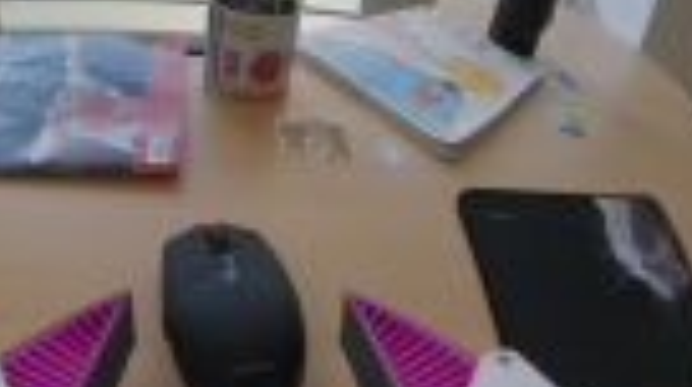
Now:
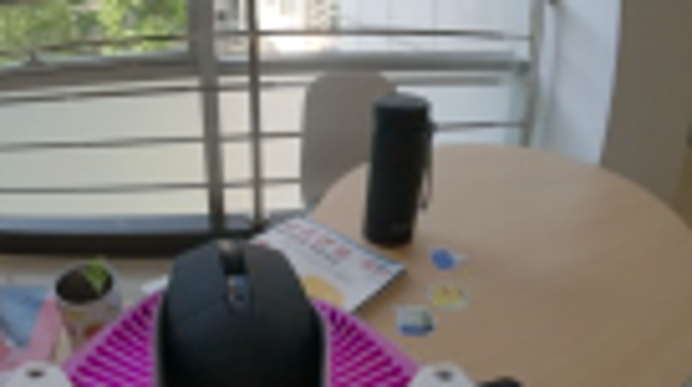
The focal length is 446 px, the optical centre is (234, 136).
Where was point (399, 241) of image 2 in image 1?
[525, 53]
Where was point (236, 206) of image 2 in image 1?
hidden
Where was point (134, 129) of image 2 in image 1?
out of view
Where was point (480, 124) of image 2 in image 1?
hidden
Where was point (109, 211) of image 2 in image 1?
[132, 25]
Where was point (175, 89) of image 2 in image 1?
out of view
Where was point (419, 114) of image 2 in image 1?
out of view
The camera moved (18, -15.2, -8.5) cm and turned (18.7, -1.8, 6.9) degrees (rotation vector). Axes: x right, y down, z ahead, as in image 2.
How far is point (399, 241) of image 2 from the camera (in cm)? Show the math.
In image 1: (525, 53)
Lens distortion: too large to triangulate
Depth ~ 61.2 cm
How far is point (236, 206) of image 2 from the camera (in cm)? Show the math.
In image 1: hidden, so can't triangulate
Depth ~ 192.7 cm
